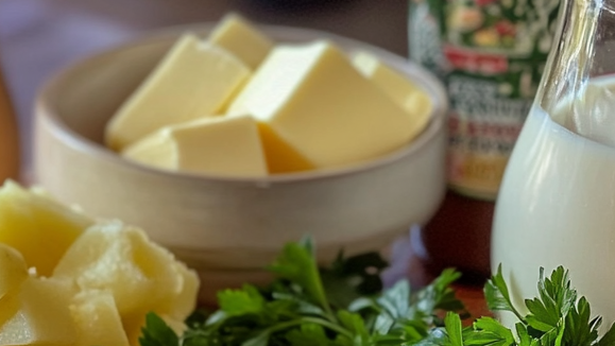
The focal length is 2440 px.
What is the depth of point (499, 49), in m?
0.83
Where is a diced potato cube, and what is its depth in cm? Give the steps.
Location: (130, 272)
Opposite edges: (71, 245), (194, 298)
Size in the image = sqrt((194 - 71)^2 + (298 - 245)^2) = 134 px
Actual size: about 4.1 cm
Distance from the camera = focal length * actual size / size in the image = 2440 * 4.1 / 134 = 74.7 cm
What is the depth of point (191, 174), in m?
0.80
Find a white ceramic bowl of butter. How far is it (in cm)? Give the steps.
Location: (232, 204)
Opposite edges: (34, 141), (437, 204)
Size in the image = sqrt((437 - 34)^2 + (204 - 141)^2) = 408 px
Actual size: about 13.7 cm
Distance from the camera = focal length * actual size / size in the image = 2440 * 13.7 / 408 = 81.9 cm
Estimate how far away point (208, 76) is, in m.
0.85
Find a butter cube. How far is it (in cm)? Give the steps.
Location: (320, 110)
Opposite edges: (244, 86), (410, 137)
Size in the image = sqrt((410 - 244)^2 + (137 - 86)^2) = 174 px
Actual size: about 5.9 cm
Distance from the camera = focal length * actual size / size in the image = 2440 * 5.9 / 174 = 82.7 cm
